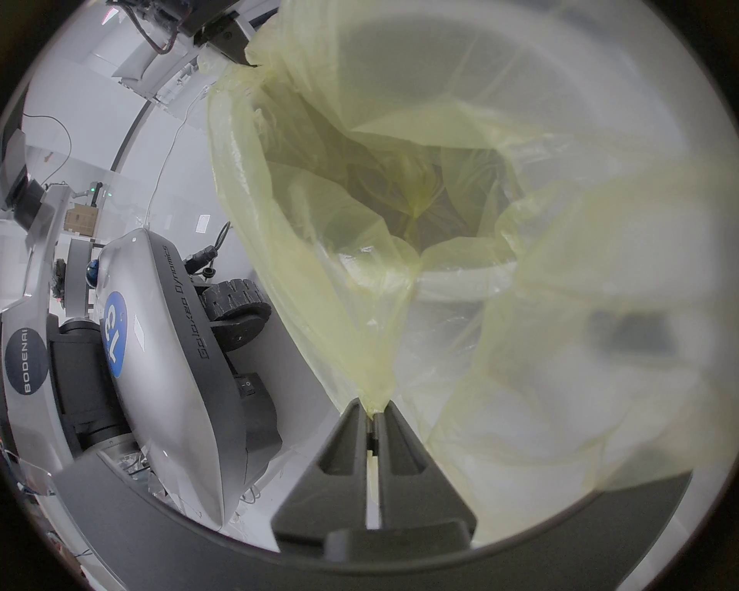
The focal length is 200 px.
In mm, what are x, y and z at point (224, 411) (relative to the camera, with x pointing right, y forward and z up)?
(-149, 159, -118)

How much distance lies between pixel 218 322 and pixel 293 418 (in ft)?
0.770

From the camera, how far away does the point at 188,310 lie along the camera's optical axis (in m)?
0.178

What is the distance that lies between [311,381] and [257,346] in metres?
0.132

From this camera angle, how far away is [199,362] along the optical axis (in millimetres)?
155

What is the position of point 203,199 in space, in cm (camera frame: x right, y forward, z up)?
(-46.8, 42.8, 27.7)

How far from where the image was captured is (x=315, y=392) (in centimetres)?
32.9

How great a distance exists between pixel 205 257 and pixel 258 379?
236 mm

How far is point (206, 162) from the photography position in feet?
1.449

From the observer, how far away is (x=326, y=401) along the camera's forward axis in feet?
1.064

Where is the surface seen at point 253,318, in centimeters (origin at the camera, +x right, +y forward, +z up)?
(-18.5, 29.2, -3.5)

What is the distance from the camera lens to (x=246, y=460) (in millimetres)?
199

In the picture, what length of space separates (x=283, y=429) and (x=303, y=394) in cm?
10.9

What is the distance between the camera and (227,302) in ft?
0.823

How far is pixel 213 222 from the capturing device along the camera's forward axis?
41.0 cm

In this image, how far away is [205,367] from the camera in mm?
159

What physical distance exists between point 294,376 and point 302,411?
7.1 centimetres
